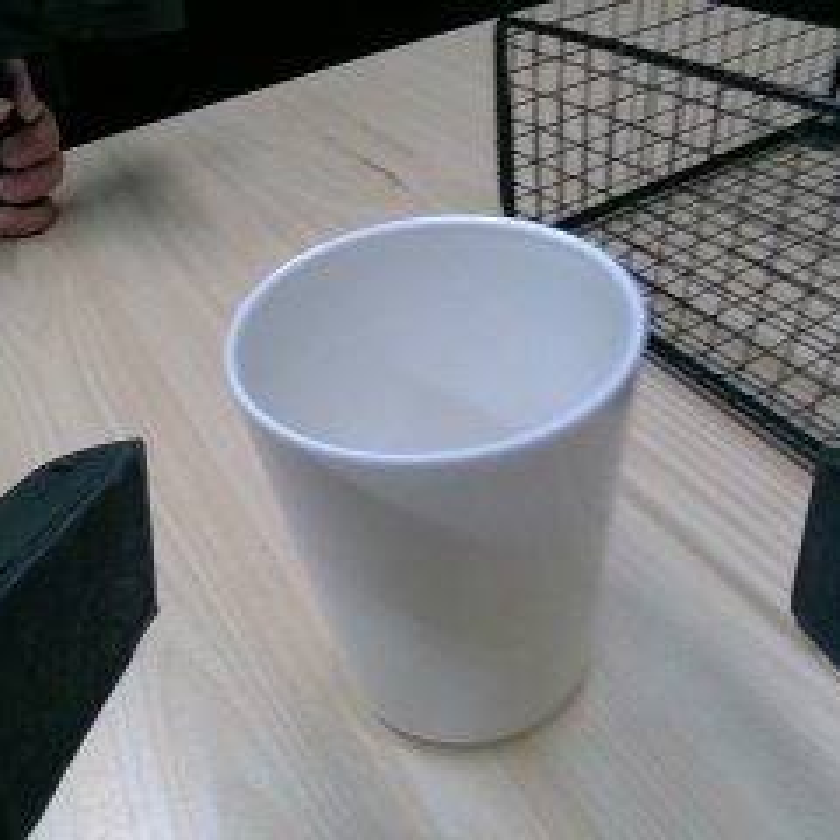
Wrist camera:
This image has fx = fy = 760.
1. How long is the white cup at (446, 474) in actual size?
around 11.5 cm
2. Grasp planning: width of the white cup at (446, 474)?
around 6.4 cm
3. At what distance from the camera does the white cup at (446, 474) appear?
around 11.1 cm
